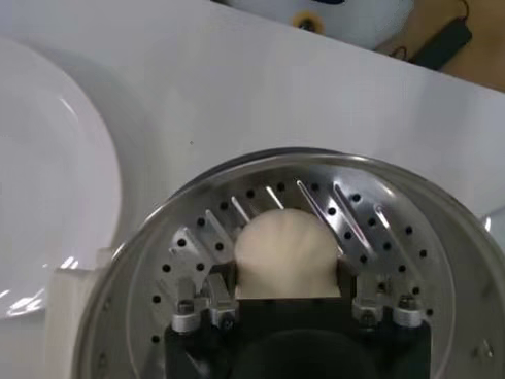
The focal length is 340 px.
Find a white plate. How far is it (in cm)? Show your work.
Position in the image: (34, 176)
Edges: (33, 53), (33, 310)
Span in pixels = 310 - 53 = 257 px
Physical span ≈ 29.3 cm
Distance from the camera = focal length * physical span / span in pixels = 340 * 29.3 / 257 = 38.8 cm
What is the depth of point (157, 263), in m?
0.27
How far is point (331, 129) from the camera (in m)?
0.41
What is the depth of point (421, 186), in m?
0.21
